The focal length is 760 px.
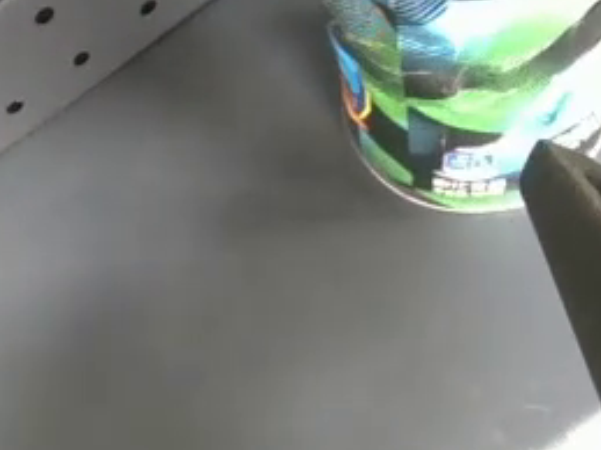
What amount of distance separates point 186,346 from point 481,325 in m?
0.08

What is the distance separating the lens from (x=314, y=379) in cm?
20.1

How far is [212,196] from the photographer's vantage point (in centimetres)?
22.3

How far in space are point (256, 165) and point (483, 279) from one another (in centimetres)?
7.0

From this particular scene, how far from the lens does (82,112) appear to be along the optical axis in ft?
0.76

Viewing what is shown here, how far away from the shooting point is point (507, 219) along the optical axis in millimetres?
211

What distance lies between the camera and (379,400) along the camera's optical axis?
0.20 meters

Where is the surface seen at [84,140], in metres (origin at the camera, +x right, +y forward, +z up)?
(-0.068, 0.231, 0.027)

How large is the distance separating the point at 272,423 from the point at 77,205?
0.09 meters

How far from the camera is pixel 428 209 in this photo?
214 mm

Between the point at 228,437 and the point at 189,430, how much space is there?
0.035ft

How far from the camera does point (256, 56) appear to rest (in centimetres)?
23.3

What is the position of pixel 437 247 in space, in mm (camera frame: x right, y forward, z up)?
(35, 210, -6)

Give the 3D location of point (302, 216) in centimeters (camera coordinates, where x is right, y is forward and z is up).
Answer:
(0.0, 21.8, 0.2)

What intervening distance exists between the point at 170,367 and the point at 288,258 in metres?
0.04

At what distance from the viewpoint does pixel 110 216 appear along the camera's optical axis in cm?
22.4

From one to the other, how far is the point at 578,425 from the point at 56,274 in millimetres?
144

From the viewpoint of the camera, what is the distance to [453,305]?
0.670ft
